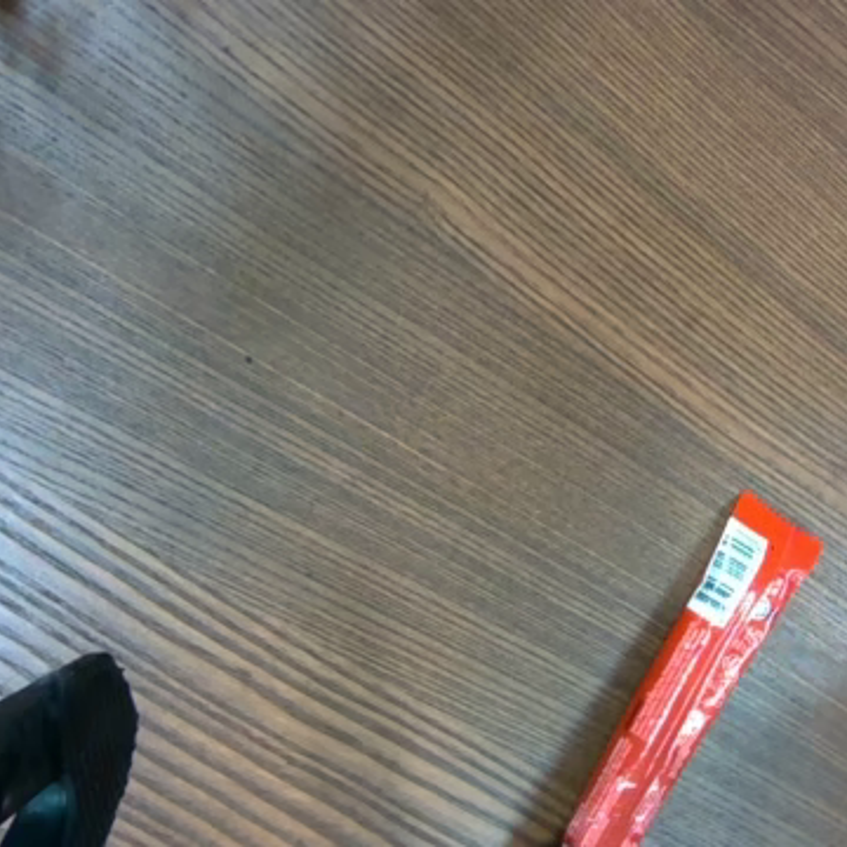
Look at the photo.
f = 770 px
Aligning the TCP with the red stick pack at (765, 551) requires a shift to the right.
Along where the gripper points, the separation between its tips and the red stick pack is 13.8 cm.
